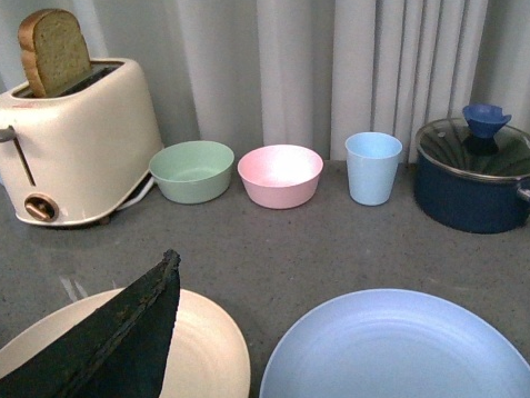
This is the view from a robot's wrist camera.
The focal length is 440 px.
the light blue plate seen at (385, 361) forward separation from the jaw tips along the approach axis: 18 centimeters
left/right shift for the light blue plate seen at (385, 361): Right 5 centimeters
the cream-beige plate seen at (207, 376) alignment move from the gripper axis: Left 11 centimeters, down 27 centimeters
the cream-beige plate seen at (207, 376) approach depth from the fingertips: 16 centimeters
